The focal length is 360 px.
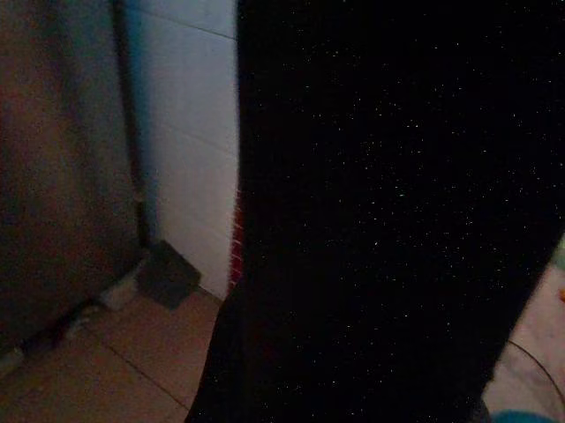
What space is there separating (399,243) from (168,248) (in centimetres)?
109.9

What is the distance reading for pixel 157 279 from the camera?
103.5 centimetres

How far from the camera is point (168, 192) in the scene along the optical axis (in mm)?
969

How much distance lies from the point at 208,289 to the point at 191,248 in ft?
0.45

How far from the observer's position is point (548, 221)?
56 millimetres

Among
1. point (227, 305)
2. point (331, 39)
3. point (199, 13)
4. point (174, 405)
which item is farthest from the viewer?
point (174, 405)

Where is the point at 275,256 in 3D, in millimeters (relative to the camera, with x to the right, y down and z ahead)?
(-1, 8, 60)

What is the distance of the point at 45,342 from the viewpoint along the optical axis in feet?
2.82

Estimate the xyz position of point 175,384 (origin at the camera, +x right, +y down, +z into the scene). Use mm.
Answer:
(-249, 410, 821)

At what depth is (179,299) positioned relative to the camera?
102.0 cm

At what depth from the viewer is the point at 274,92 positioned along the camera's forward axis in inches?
2.25

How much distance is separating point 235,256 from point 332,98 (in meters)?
0.87

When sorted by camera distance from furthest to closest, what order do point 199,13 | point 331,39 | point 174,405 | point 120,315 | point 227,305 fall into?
point 120,315
point 174,405
point 199,13
point 227,305
point 331,39

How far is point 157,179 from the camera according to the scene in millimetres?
971

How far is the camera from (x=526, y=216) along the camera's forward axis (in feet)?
0.18

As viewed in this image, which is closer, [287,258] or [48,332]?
[287,258]

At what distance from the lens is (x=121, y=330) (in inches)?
35.90

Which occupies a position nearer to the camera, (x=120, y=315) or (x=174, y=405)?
(x=174, y=405)

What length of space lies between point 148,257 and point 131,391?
37.6 centimetres

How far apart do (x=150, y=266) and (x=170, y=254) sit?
0.07m

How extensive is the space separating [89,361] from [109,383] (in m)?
0.08

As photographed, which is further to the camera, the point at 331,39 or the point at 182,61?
the point at 182,61

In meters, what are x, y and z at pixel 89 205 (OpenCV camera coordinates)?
(-0.428, -0.001, 0.791)
